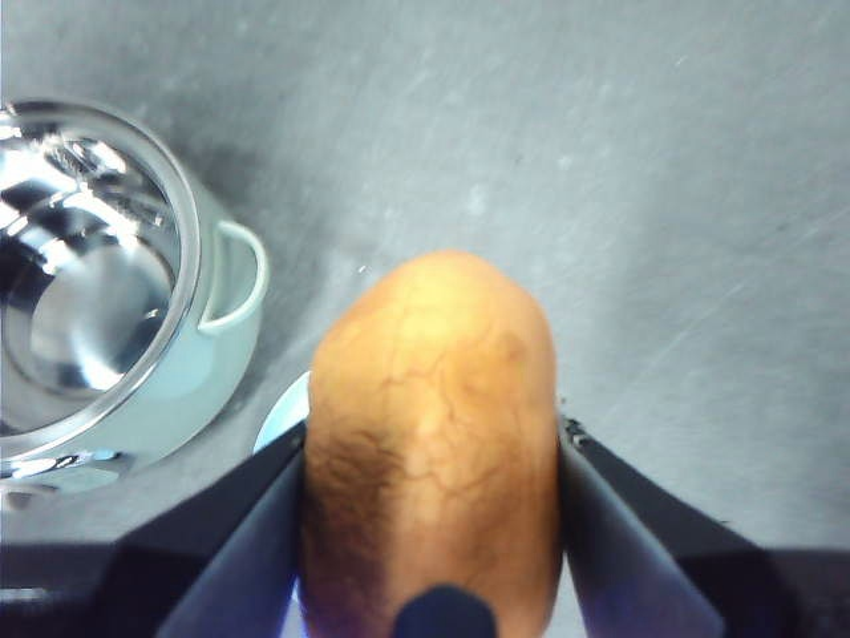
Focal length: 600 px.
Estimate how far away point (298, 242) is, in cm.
50.8
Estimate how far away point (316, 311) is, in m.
0.490
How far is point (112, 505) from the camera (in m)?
0.448
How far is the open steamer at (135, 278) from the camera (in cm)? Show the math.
True span ≈ 22.5 cm
Endpoints: (135, 124), (135, 468)
Span in pixels = 468 − 124 = 344 px
Depth = focal length × true span / span in pixels = 600 × 22.5 / 344 = 39.2 cm
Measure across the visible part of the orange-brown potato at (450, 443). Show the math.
True span ≈ 4.7 cm
Endpoints: (304, 443), (558, 443)
Span in pixels = 558 − 304 = 254 px
